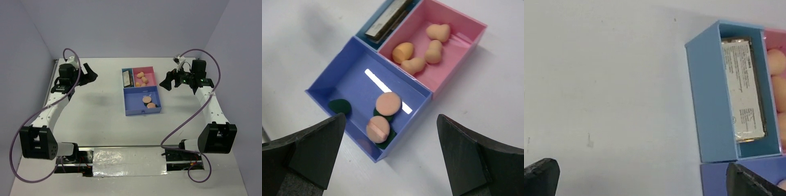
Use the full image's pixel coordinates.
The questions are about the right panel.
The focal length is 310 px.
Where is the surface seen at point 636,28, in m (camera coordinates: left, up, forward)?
(0.024, 0.088, 0.413)

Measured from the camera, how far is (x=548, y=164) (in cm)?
13.9

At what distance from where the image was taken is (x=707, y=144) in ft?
1.290

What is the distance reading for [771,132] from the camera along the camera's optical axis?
391 mm

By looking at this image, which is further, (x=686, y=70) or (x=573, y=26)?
(x=686, y=70)

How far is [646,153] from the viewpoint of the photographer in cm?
37.5

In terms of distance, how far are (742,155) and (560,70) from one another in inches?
9.81

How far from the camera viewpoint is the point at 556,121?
33.5cm

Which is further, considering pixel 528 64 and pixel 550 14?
pixel 550 14

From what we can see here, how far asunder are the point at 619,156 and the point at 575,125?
0.204ft

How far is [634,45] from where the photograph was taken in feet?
1.328

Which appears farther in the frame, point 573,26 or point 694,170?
point 694,170

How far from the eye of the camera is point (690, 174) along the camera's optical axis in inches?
15.66

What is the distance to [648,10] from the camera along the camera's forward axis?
1.404 feet

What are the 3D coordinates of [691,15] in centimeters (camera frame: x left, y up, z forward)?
(-5.2, 11.7, 46.2)

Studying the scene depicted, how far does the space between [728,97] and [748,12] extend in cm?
22.0

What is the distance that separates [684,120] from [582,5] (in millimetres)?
188

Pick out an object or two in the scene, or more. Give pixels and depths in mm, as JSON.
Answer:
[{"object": "tray", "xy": [704, 99], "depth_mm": 401}, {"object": "palette", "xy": [743, 88], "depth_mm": 386}]
